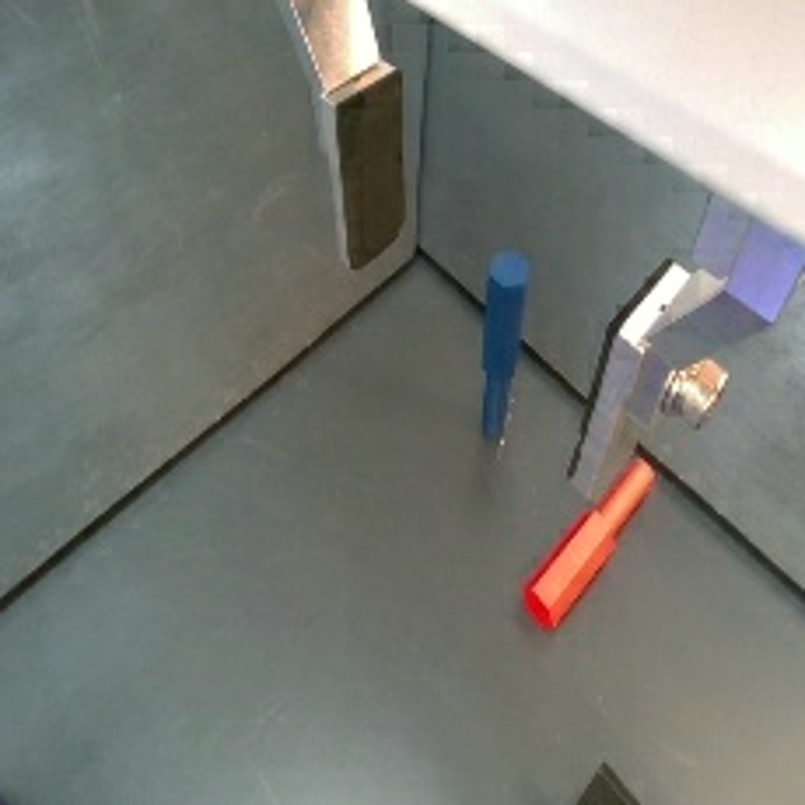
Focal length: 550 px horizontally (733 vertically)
Work out how long the red peg located at (589, 547) is. Round it. 0.10 meters
Report the depth value at the red peg located at (589, 547). Round it. 0.30 meters
